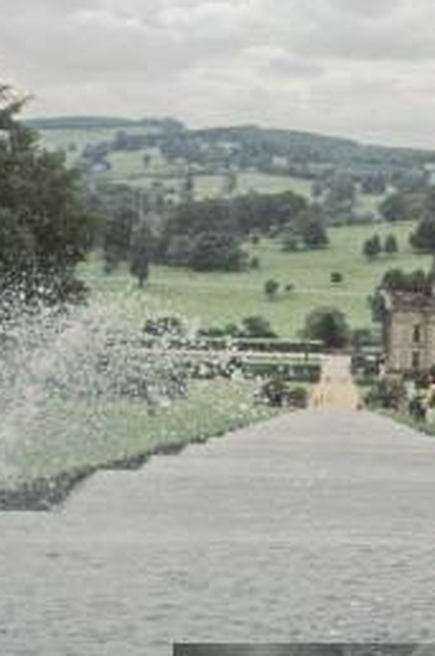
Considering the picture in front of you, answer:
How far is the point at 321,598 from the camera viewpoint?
457 inches

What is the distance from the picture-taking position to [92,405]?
53.2m

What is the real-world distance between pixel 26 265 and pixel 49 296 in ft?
15.0

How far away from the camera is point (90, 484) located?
22.2 metres

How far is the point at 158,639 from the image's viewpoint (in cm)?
978

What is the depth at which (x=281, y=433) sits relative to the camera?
1883 inches

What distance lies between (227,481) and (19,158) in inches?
947

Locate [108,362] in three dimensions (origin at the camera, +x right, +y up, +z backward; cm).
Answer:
(-462, -148, -6246)

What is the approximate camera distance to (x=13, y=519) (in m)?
16.7

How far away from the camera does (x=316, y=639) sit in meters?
9.92

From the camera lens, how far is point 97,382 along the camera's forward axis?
5806 cm

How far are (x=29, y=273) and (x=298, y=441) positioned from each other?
10527 millimetres

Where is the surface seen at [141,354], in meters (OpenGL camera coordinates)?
(-3.60, -1.29, -69.71)

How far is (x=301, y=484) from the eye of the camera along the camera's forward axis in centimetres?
2332

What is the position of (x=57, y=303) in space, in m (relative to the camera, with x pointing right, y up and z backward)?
(-5.43, 0.79, -50.42)

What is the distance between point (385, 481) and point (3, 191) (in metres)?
23.4
